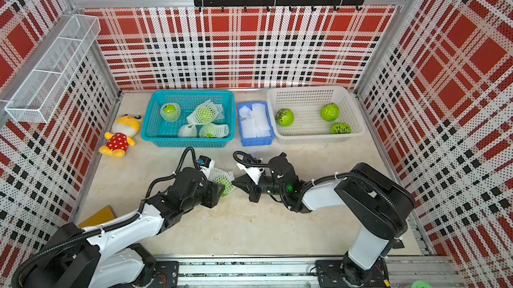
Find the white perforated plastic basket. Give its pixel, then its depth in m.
(314, 126), 1.098 m
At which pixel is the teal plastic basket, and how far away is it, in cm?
(192, 118), 100.0 cm
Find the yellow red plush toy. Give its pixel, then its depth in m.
(127, 126), 1.014 m
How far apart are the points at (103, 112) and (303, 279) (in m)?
1.03
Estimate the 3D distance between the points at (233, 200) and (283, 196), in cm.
23.0
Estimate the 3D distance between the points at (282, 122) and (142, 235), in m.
0.68
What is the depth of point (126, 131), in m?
1.01
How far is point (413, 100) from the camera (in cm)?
91.7
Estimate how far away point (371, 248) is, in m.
0.57
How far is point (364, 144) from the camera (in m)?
1.05
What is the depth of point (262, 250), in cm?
80.1
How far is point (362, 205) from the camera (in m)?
0.48
